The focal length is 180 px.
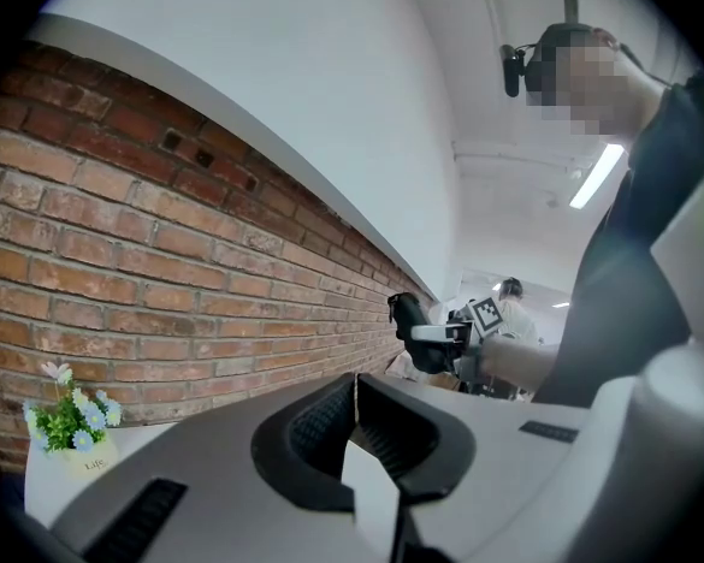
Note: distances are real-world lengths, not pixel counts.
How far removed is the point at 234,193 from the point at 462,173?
2.793 metres

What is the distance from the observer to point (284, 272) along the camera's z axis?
20.17 inches

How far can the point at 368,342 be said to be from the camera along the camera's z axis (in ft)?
3.703

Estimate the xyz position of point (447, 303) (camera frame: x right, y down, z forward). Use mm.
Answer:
(1731, 400, 3086)

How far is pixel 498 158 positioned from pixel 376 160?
1805 millimetres

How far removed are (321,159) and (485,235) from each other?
10.465 feet

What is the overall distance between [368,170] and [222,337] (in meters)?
0.608

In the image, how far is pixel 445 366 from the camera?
300mm

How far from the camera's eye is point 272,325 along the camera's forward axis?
512 millimetres

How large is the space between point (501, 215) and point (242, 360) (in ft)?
11.886

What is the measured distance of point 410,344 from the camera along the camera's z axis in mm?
327

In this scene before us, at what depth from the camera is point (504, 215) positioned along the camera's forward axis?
7.813ft

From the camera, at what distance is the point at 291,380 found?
62.2 centimetres

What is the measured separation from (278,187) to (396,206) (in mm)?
450

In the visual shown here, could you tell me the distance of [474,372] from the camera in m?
0.281

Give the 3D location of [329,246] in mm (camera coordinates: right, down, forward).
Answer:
(-81, -127, 639)

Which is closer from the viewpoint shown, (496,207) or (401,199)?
(401,199)

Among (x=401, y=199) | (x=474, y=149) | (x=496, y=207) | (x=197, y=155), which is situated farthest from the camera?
(x=496, y=207)

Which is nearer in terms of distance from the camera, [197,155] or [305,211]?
[197,155]

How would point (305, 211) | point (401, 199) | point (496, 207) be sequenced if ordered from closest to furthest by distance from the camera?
point (305, 211) → point (401, 199) → point (496, 207)

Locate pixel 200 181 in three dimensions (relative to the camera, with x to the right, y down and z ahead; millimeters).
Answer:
(-307, -208, 279)

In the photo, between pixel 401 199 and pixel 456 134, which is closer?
pixel 401 199

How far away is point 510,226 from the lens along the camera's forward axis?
233.8 cm
